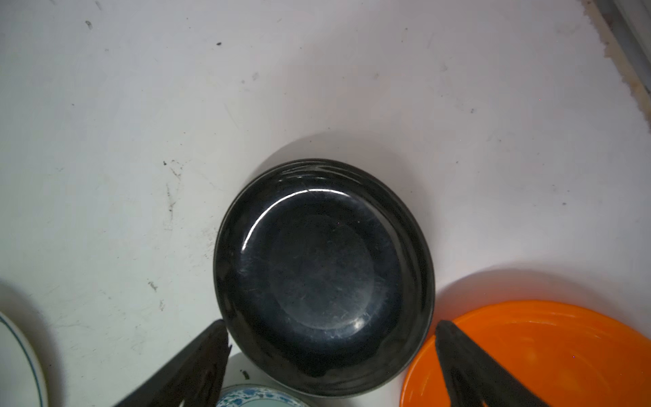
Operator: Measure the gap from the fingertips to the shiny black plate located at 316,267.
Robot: 7.3 cm
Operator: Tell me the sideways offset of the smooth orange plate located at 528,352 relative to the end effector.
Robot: 12.0 cm to the right
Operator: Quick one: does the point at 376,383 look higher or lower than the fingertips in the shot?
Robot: lower
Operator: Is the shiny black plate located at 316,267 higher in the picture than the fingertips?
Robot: yes
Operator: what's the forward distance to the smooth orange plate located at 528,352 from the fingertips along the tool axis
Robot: 2.3 cm
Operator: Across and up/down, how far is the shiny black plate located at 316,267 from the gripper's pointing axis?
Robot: 0.9 cm to the left, 2.7 cm down
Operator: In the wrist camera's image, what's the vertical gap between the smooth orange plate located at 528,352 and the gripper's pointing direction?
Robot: 4.9 cm down
